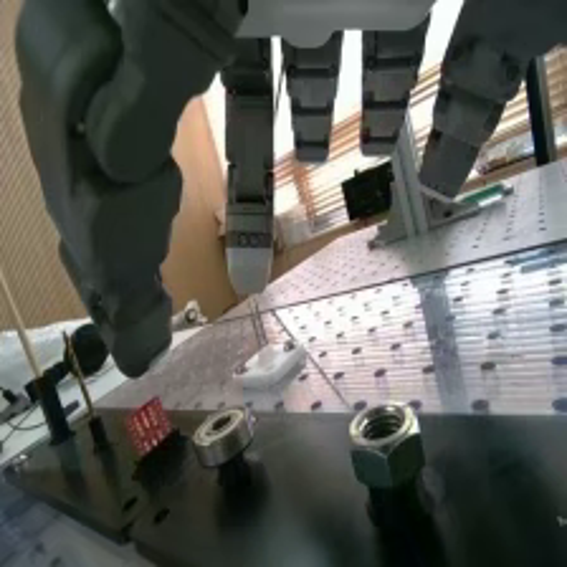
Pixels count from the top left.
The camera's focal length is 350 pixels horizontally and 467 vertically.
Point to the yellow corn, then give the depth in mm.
not in the image

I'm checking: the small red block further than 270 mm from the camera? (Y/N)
N

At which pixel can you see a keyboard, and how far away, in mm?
can't see any keyboard

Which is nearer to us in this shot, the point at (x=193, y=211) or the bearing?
bearing

